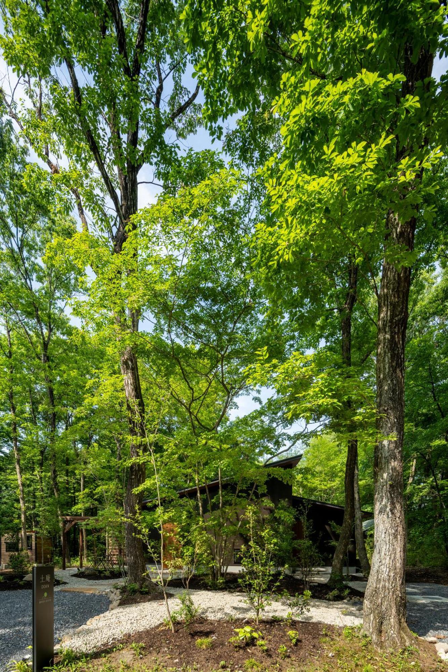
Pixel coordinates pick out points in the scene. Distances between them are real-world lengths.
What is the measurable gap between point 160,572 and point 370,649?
297cm

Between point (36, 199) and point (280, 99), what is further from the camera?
point (36, 199)

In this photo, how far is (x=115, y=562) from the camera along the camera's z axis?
13906 mm

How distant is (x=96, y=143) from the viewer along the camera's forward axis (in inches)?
298

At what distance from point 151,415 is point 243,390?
2.27 m

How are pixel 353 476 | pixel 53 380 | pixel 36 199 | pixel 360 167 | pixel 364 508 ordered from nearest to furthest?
pixel 360 167
pixel 353 476
pixel 36 199
pixel 53 380
pixel 364 508

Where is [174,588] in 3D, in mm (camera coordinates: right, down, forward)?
(-1079, 5522, 7652)

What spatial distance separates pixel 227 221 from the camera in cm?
738

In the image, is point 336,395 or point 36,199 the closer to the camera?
point 336,395

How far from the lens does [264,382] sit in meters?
5.21

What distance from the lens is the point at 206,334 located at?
7.76 m

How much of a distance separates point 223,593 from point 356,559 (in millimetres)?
10694

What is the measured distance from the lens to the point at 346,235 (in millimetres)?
4652

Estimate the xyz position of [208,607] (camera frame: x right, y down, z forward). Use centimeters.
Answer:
(-25, 448, 579)

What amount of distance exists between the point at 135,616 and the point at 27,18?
32.6 feet

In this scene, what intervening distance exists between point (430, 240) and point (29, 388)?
16250 mm

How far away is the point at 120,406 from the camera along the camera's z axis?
912cm

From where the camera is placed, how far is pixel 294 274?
539cm

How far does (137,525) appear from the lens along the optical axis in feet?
17.2

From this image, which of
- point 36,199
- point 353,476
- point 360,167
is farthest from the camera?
point 36,199

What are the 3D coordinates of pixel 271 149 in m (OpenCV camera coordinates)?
(1.12, -4.42, 8.32)

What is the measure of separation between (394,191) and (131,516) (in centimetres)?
713

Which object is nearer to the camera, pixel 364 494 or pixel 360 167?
pixel 360 167
